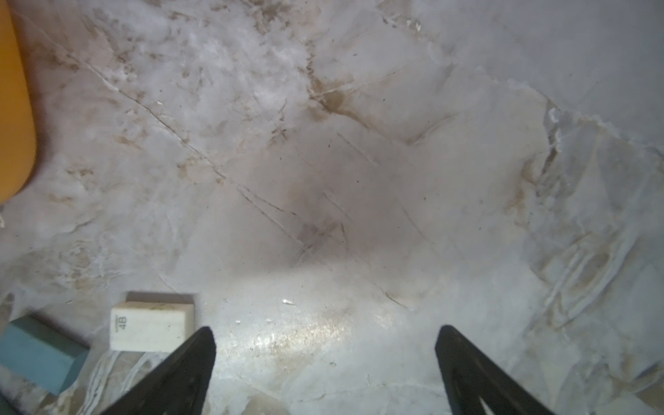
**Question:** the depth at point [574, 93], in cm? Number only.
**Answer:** 14

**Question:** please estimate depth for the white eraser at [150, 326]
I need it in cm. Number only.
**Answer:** 13

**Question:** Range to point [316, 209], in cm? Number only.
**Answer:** 14

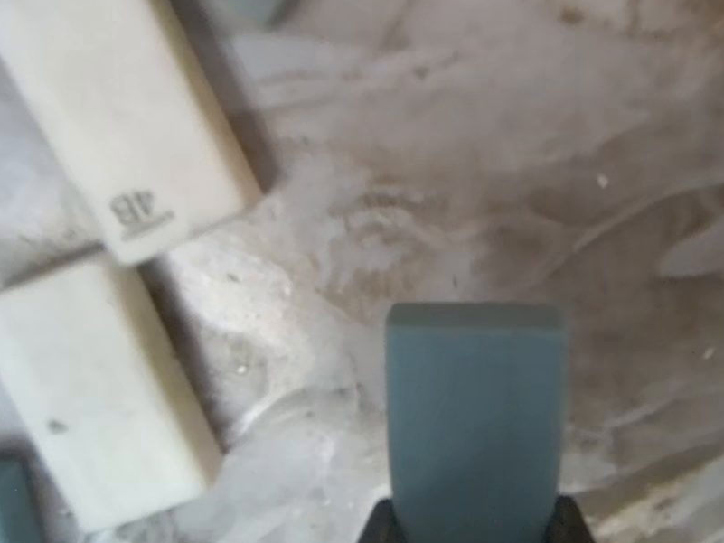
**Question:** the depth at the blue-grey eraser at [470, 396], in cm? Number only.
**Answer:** 8

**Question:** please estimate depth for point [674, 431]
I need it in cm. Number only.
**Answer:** 12

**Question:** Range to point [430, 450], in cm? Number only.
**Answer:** 9

